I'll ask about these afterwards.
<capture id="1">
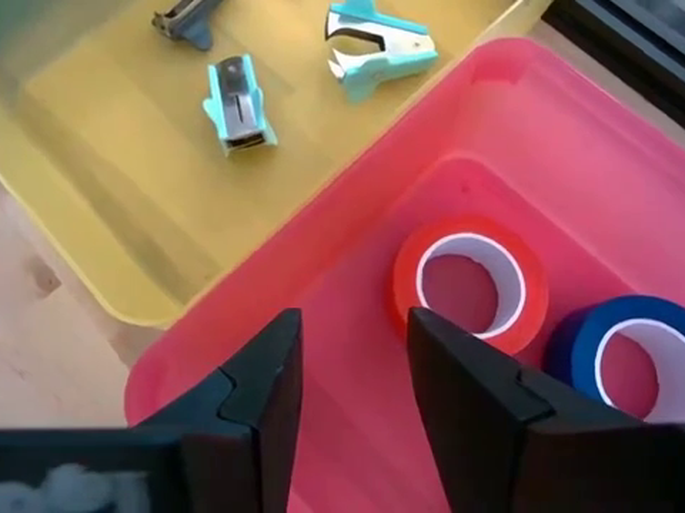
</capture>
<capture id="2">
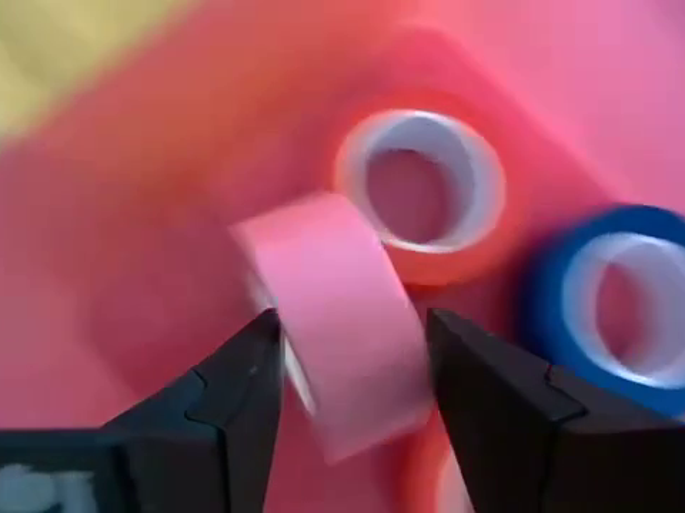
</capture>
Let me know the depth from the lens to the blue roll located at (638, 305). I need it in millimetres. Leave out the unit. 164
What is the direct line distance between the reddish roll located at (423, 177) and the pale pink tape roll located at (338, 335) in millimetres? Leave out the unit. 78
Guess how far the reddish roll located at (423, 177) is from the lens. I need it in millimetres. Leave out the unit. 160
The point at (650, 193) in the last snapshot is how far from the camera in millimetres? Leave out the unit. 167
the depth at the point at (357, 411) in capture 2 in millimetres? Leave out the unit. 104
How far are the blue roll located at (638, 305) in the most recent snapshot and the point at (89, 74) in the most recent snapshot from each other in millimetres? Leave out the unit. 208
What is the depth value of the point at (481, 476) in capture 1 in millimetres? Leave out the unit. 71
